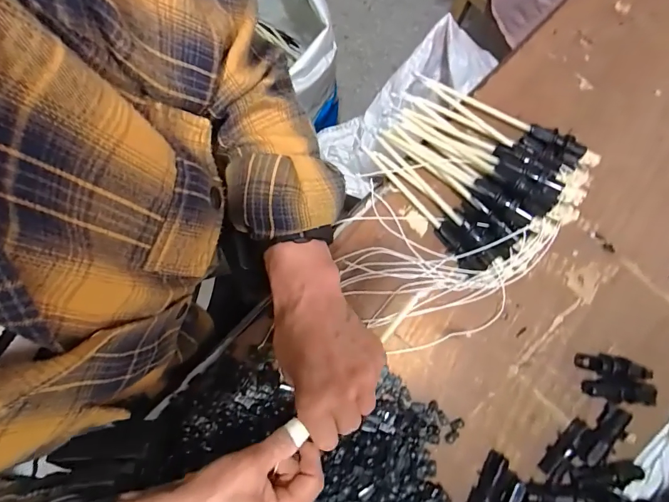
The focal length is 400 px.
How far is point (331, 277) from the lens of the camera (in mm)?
294

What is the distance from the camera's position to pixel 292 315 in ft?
0.92

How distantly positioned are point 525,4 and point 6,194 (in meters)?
0.89

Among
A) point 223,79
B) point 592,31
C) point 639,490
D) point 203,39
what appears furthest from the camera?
point 592,31

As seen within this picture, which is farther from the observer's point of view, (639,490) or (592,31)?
(592,31)

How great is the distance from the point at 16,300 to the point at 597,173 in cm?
53.5

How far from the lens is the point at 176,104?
243 millimetres

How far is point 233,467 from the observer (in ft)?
0.92

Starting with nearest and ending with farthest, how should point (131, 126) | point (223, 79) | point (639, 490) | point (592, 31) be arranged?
point (131, 126)
point (223, 79)
point (639, 490)
point (592, 31)

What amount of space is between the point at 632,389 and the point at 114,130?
50.2 cm

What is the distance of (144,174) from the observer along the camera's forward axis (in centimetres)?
20.8

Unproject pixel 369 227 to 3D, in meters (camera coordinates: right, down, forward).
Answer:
(0.039, -0.026, 0.439)

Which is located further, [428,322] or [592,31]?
[592,31]

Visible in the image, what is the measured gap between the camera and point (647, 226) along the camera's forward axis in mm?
445

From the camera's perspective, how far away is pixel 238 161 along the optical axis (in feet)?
0.98

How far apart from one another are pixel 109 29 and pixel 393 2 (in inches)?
50.73

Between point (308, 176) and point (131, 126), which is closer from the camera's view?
point (131, 126)

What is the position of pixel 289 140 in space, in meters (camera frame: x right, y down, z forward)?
(-0.033, -0.081, 0.291)

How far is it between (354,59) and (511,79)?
827 millimetres

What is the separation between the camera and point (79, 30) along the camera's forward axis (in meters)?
0.17

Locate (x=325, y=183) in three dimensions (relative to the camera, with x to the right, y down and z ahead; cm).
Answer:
(-0.6, -5.1, 29.8)

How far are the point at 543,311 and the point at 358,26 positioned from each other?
111.6 centimetres

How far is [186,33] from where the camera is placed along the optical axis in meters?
0.23
